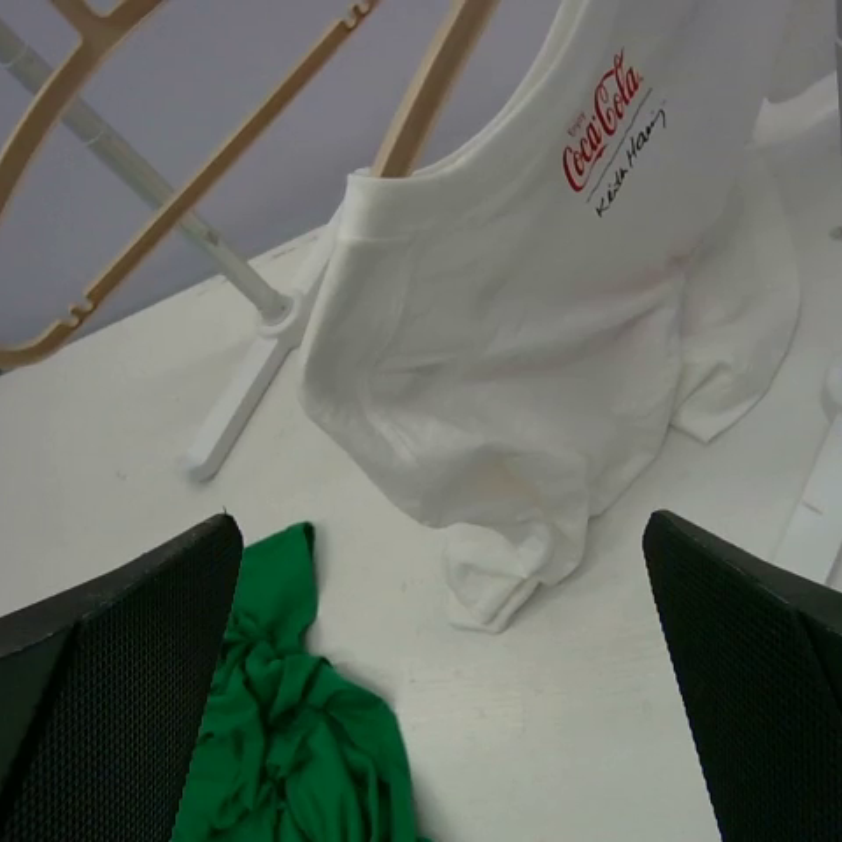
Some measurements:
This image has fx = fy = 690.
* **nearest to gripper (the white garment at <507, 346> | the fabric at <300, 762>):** white garment
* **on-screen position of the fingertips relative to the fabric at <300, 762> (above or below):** above
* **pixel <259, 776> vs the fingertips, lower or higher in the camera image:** lower
